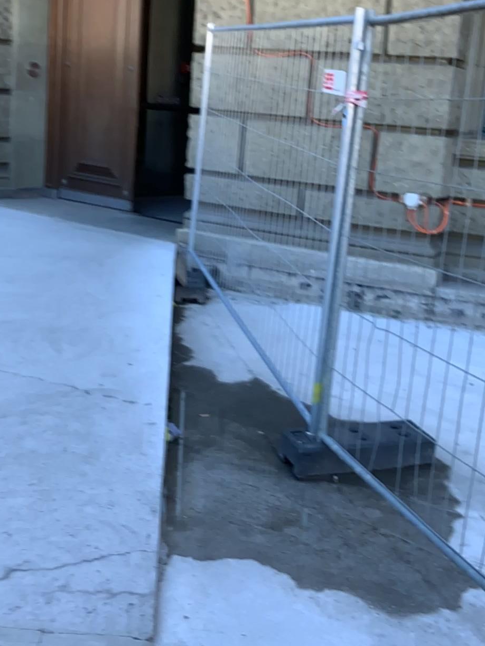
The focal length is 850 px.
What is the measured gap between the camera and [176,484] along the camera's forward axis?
3.55 meters

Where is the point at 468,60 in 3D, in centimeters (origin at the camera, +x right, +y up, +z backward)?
(74, 86, -269)

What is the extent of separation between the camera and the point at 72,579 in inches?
108

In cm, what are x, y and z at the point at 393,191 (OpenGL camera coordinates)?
(57, 49, -314)

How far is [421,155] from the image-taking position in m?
2.95

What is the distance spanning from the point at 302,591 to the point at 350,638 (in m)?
0.28

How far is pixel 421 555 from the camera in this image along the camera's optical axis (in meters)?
3.14

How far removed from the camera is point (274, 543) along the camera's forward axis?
315cm

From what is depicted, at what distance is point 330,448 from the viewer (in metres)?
3.89

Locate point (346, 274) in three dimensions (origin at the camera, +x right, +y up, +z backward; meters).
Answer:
(0.44, 0.20, -3.57)

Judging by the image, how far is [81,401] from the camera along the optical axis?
4057 millimetres

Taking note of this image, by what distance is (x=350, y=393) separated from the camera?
15.2ft

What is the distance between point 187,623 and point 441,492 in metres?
1.40

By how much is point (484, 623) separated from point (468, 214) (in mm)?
1304

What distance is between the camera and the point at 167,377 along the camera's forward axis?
461 cm
